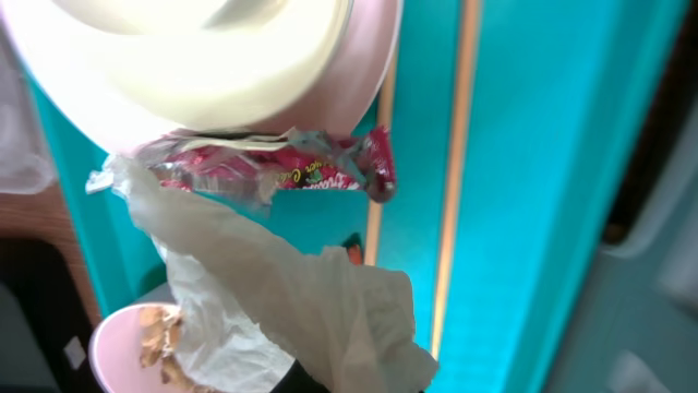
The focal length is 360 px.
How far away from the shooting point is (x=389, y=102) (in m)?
0.182

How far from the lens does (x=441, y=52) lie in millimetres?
171

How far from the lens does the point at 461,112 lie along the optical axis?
179 millimetres

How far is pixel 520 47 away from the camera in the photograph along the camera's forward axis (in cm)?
16.6

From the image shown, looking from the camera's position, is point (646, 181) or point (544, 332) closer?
point (646, 181)

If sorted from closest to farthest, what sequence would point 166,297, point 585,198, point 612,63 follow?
1. point 612,63
2. point 585,198
3. point 166,297

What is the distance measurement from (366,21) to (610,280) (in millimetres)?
178

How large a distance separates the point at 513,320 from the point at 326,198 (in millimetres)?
146

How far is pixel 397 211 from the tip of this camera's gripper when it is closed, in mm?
117

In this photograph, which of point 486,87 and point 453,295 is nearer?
point 486,87

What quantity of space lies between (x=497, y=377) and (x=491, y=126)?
0.597 feet

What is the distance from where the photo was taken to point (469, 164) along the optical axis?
0.626ft

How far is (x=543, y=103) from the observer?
175mm

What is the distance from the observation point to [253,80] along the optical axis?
7.09 inches

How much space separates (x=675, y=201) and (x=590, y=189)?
0.035 meters

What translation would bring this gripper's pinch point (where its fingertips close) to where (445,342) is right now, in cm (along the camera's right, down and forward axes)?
(6.6, 6.5, 14.7)

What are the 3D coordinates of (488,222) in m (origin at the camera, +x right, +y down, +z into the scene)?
(0.079, 0.014, 0.203)

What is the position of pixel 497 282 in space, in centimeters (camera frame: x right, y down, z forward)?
(9.2, 5.2, 21.9)

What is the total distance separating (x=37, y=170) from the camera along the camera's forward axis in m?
0.217

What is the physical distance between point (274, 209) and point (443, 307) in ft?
0.406

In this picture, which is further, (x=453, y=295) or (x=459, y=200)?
(x=453, y=295)

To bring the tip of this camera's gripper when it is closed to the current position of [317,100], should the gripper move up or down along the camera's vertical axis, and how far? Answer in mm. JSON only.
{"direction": "up", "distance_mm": 81}

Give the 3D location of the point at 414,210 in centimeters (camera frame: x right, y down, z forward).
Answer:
(3.7, 0.7, 20.5)

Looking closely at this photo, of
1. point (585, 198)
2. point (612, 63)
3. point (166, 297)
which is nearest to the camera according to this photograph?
point (612, 63)

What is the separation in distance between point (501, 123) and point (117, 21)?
20.1 centimetres

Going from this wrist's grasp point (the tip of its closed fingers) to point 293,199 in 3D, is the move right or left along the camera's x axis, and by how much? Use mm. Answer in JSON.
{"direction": "left", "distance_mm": 32}

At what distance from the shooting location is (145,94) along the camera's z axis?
186mm
